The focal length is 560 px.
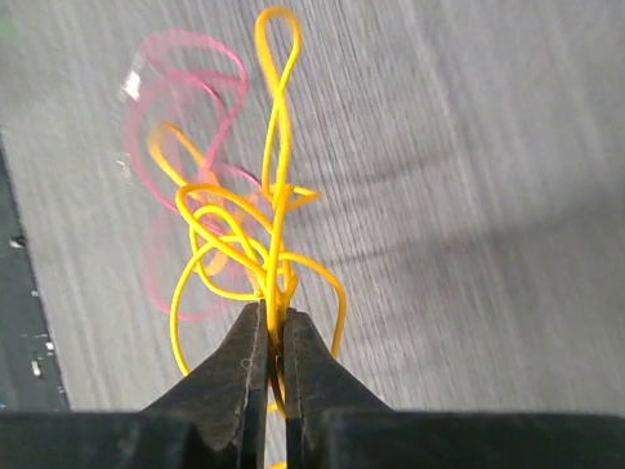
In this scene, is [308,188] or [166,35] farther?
[166,35]

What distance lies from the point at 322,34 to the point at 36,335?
21.5cm

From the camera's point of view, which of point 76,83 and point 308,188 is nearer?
point 308,188

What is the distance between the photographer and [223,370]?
0.316 ft

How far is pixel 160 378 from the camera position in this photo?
9.85 inches

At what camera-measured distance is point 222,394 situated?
0.085m

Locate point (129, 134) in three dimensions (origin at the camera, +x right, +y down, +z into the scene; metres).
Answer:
(-0.082, -0.044, 0.246)

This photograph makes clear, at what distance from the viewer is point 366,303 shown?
200mm

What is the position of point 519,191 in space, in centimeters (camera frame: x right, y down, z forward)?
(6.3, -1.3, 17.4)

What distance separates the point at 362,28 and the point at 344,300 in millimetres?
95

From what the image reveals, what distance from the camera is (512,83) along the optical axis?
172 millimetres

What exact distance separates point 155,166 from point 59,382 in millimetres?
132

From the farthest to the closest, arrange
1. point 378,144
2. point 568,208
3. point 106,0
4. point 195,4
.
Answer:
point 106,0 → point 195,4 → point 378,144 → point 568,208

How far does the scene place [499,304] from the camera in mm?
179

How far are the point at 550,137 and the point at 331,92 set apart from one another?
0.074 metres

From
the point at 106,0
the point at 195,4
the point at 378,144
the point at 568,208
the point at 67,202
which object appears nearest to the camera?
the point at 568,208

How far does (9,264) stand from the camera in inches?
11.54

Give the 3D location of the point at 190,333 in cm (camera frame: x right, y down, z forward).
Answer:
(-5.3, 4.3, 23.9)

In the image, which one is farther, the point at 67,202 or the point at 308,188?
the point at 67,202

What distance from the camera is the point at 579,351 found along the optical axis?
0.555ft

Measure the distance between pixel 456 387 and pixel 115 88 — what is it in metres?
0.190

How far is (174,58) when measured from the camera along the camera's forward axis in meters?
0.231

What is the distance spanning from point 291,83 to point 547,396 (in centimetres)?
13.7
